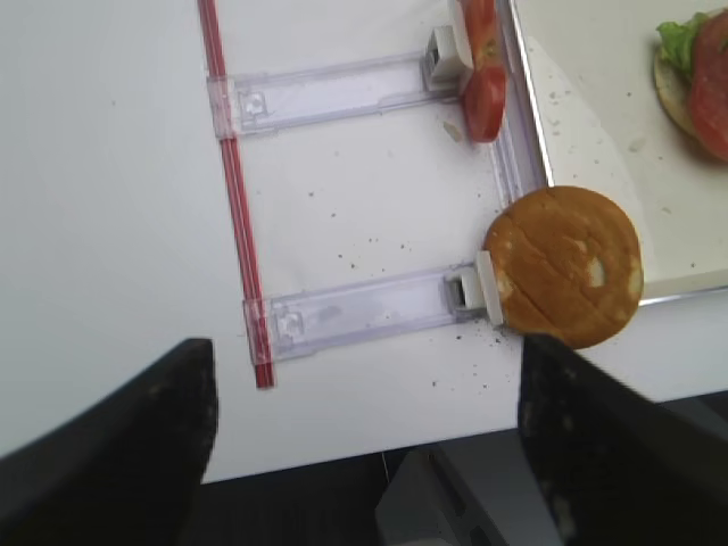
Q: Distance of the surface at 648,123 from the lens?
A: 349 mm.
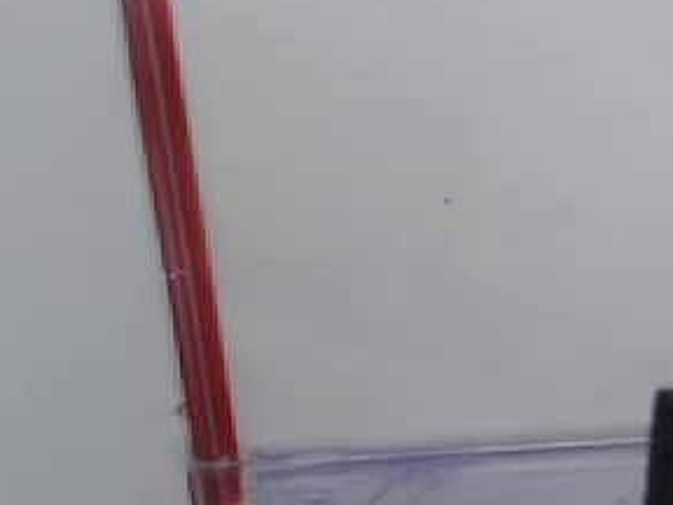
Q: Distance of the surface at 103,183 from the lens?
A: 251 mm.
